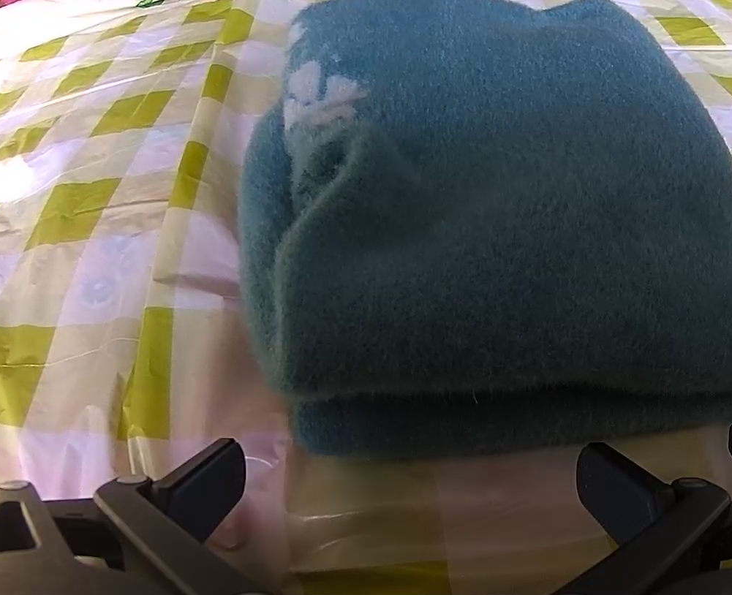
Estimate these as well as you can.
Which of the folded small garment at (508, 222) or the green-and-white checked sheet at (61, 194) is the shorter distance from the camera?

The folded small garment is nearer the lens.

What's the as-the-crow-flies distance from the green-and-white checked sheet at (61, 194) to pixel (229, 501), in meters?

0.266 m

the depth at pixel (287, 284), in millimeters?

It's roughly 135 mm from the lens.

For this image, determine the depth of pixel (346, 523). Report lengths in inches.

Approximately 6.9 in.

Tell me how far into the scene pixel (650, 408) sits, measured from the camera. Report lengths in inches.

Pixel (650, 408) sits about 6.9 in away.

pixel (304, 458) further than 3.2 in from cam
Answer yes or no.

Yes.

